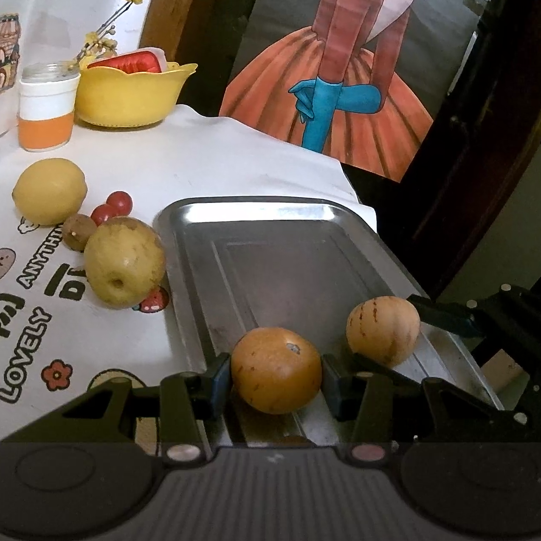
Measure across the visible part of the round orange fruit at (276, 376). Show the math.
True size ≈ 4.0 cm
Endpoints: (276, 327), (276, 414)
Apparent size = 414 - 327 = 87 px
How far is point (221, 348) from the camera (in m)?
0.185
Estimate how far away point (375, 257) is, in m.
0.293
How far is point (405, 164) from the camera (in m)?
0.884
